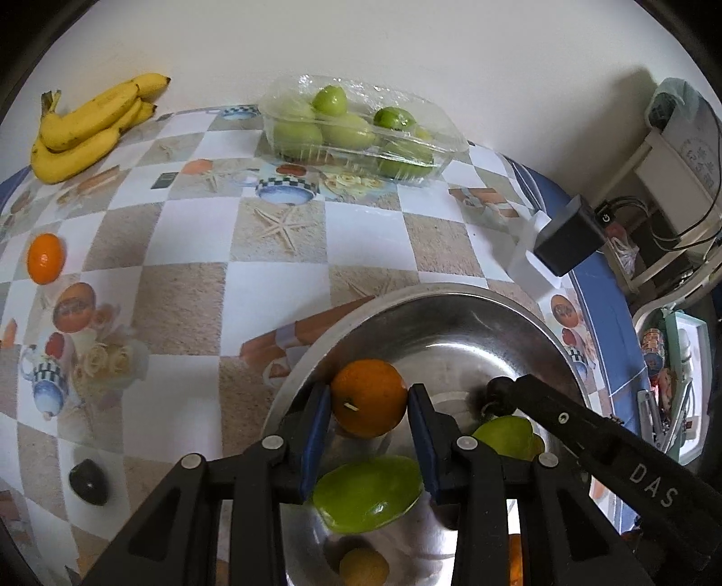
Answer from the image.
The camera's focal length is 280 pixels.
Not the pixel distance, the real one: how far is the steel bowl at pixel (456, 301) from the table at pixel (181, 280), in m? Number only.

0.174

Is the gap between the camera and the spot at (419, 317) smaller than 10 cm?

no

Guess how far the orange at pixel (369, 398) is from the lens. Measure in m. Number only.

0.113

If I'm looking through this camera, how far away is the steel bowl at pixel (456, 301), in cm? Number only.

16.2

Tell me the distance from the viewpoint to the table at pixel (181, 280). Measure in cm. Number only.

14.8

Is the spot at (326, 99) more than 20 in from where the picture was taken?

no

